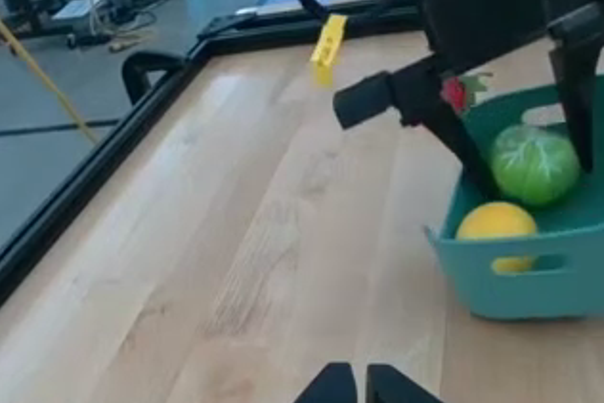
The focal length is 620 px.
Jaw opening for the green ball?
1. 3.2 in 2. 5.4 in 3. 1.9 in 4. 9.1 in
3
